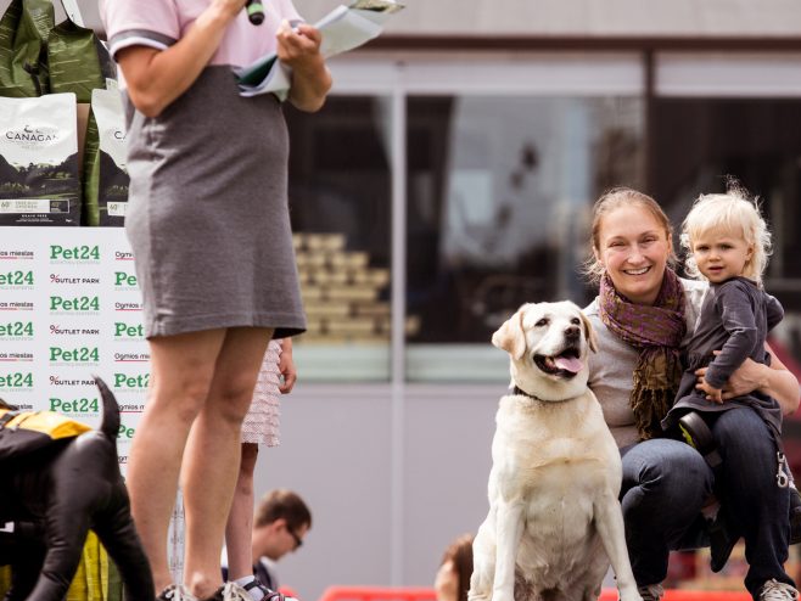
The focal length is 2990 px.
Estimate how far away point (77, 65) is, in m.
9.79
